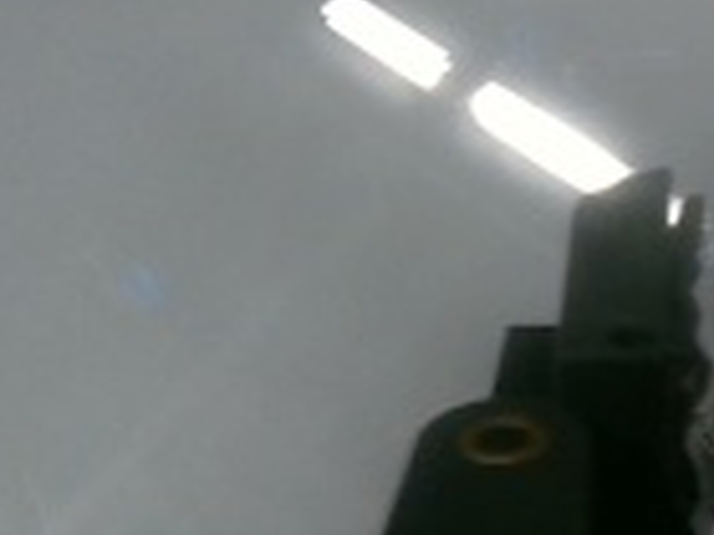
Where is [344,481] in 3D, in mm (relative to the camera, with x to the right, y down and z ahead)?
(-1, 23, 124)

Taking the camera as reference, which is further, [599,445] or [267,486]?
[267,486]

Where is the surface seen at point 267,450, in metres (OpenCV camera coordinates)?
(-0.009, 0.020, 0.128)

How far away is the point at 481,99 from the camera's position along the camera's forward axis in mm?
141

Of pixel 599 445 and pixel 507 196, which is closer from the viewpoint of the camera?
pixel 599 445

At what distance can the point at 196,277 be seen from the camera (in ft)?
0.46

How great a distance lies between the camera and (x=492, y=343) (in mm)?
126

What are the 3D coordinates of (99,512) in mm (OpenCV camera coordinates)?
(-26, 26, 129)

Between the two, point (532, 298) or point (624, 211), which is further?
point (532, 298)

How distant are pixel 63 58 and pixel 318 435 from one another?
6.6 cm

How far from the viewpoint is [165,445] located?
0.429 feet

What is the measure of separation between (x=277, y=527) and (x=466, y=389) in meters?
0.02

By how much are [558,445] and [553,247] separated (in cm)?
6.1

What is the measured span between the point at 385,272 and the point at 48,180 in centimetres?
4.5

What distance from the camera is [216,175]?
0.14m

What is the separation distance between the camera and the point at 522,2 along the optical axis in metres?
0.15

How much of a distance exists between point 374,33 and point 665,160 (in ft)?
0.14

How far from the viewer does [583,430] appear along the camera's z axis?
2.87 inches

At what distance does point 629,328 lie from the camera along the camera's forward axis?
78 mm

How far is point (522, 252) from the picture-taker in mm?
130

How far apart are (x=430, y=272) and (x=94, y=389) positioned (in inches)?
1.56
